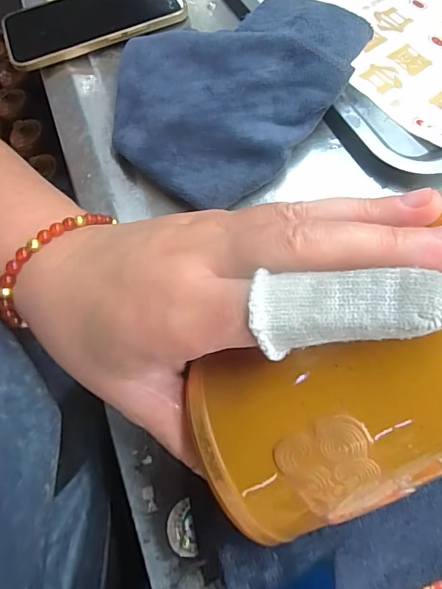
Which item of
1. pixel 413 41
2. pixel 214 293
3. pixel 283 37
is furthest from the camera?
pixel 413 41

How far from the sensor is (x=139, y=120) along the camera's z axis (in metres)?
0.292

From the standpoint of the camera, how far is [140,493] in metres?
0.247

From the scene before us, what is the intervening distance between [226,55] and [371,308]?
217mm

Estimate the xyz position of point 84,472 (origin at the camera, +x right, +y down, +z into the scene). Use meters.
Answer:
(-0.072, 0.089, 0.275)

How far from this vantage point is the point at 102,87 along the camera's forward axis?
342mm

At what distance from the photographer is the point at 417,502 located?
0.645ft

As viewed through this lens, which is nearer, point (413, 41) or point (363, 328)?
point (363, 328)

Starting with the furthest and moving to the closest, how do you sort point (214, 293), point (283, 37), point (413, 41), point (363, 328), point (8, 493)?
point (413, 41) > point (283, 37) > point (8, 493) > point (214, 293) > point (363, 328)

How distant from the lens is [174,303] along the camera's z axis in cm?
14.8

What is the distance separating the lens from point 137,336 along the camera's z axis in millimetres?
155

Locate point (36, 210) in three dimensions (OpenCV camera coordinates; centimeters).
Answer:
(-8.8, -4.4, 21.0)

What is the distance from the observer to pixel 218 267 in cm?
14.9

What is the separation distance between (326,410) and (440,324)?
0.048 metres

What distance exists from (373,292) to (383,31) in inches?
12.41

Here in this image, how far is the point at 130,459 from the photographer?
0.251 m

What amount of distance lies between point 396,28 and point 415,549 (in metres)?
0.359

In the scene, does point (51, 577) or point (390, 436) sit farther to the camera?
point (51, 577)

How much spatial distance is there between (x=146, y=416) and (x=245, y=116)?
0.190 m

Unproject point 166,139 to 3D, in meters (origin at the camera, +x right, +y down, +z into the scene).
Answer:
(-0.038, -0.111, 0.284)

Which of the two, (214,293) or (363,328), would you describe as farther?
(214,293)

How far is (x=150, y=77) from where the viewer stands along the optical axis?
0.937 ft

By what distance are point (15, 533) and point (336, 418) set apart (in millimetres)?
127
